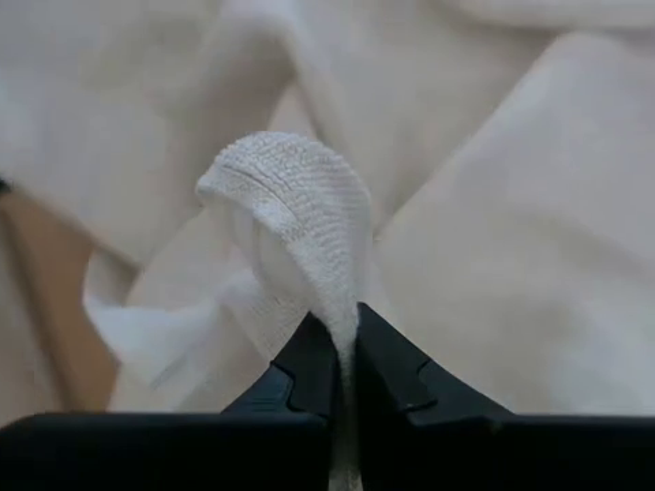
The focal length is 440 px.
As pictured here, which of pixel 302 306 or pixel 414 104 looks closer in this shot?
pixel 302 306

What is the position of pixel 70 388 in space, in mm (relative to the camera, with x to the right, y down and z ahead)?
(-145, 81, 238)

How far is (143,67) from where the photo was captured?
257 millimetres

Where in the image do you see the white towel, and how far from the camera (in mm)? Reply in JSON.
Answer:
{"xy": [335, 328], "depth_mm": 85}

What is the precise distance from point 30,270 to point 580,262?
0.305 metres

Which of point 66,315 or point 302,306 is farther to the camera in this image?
point 66,315

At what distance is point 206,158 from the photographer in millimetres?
247

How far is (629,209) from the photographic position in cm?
22.0

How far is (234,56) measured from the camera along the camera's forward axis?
9.61 inches

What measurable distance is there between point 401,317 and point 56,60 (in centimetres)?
25.4

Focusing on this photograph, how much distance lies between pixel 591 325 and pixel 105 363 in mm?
250

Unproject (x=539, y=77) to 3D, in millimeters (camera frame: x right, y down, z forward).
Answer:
(111, -89, 239)

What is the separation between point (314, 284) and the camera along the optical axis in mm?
92

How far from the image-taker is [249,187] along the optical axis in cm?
9.6

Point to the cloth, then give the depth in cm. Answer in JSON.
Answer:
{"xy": [296, 205], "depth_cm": 9.8}

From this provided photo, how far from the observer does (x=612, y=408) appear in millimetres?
200

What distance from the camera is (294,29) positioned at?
0.240m

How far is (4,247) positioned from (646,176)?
357 mm
